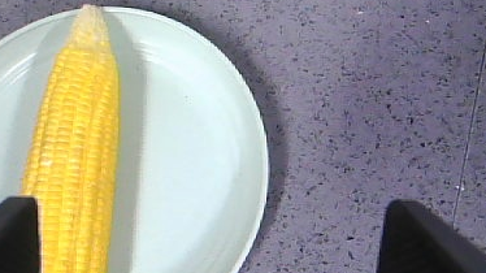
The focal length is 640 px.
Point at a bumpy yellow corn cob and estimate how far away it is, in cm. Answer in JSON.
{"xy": [72, 164], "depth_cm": 32.8}
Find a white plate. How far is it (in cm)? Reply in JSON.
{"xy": [192, 176], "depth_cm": 36.4}
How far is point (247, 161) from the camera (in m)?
0.354
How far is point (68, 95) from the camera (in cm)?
34.1
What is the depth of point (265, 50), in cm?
39.6
